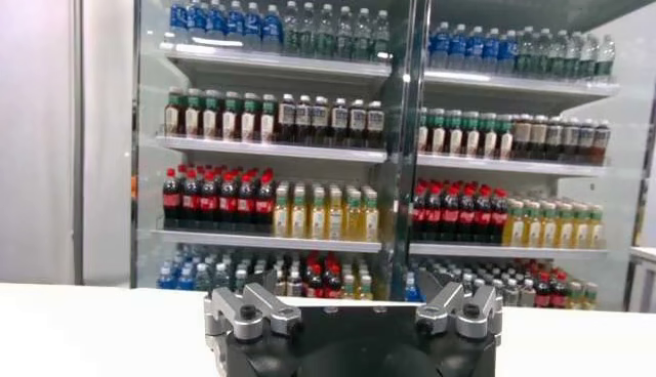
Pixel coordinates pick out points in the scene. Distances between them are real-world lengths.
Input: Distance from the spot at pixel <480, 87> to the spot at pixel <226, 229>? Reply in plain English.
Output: approx 1.19 m
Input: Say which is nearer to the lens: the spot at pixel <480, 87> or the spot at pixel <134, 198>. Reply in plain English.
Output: It's the spot at pixel <134, 198>.
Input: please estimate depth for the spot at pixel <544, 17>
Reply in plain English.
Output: It's 1.45 m away.
